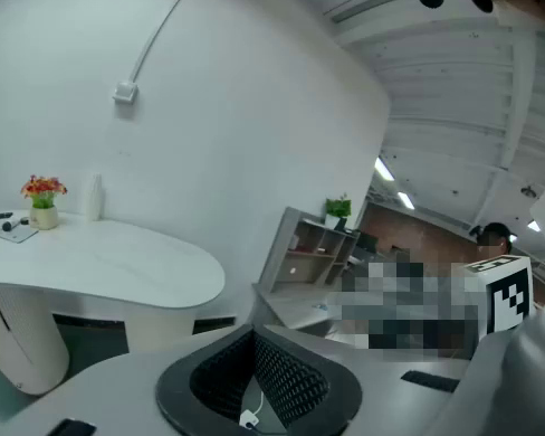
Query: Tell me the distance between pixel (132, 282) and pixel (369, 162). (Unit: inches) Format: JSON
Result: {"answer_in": 74.3}
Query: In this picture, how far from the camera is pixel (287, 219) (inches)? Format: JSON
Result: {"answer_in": 42.8}
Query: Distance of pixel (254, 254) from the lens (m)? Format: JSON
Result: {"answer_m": 1.077}
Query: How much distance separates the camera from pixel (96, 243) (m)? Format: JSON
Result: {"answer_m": 0.388}
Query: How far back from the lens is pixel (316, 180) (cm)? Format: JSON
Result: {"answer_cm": 120.9}
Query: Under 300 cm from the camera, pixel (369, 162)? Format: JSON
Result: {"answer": true}
